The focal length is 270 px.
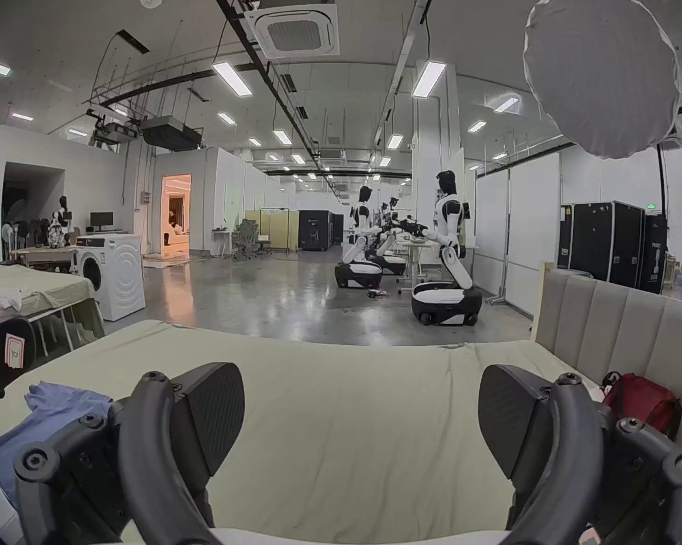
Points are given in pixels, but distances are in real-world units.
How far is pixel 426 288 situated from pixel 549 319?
1772 mm

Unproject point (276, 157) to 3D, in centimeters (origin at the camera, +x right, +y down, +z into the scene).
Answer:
(-218.9, -374.0, 802.5)

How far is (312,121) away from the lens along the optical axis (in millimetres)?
8136

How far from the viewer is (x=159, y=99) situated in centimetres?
545.1

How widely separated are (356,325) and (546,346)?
190.1cm

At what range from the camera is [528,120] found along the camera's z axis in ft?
19.74

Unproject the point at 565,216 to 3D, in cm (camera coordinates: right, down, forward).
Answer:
(377.1, -87.7, 332.4)

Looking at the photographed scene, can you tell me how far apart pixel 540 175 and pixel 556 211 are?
503 millimetres

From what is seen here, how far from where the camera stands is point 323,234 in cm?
820.1

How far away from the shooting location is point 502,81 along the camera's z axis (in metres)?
4.94

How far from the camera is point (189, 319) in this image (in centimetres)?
254.2

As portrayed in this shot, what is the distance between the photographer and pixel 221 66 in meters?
2.99

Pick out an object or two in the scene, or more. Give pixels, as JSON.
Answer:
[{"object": "red backpack", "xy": [641, 401]}, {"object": "grey padded headboard", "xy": [641, 342]}]

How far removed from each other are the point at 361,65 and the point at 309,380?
23.496ft

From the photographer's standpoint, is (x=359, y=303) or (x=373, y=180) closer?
(x=359, y=303)

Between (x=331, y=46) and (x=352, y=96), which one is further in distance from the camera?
(x=352, y=96)

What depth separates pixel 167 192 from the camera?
265.38 inches

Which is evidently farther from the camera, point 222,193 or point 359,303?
point 222,193
